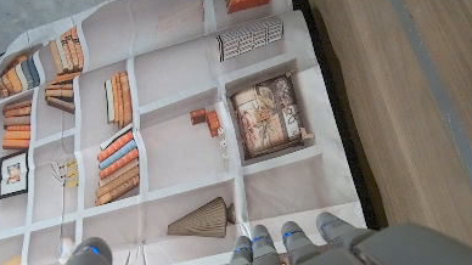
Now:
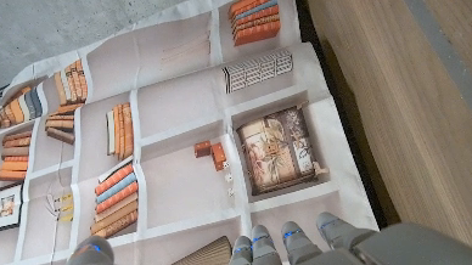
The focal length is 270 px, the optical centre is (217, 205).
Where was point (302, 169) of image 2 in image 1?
[290, 134]
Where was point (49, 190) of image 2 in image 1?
[53, 157]
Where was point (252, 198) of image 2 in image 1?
[244, 162]
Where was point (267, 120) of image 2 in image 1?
[258, 88]
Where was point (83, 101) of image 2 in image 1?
[80, 70]
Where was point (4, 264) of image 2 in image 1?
[16, 227]
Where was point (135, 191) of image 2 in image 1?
[136, 157]
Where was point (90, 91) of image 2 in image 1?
[87, 60]
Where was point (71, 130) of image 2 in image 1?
[70, 99]
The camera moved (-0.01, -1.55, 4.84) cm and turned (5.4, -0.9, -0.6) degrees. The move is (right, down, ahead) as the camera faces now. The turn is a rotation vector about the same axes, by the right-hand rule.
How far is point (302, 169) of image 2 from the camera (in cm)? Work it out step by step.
Match in image 1: (290, 134)
Lens distortion: small, but non-square pixels can throw off triangulation
Estimated depth ≈ 45.6 cm
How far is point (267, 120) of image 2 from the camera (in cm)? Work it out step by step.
Match in image 1: (258, 88)
Lens distortion: small, but non-square pixels can throw off triangulation
Estimated depth ≈ 48.3 cm
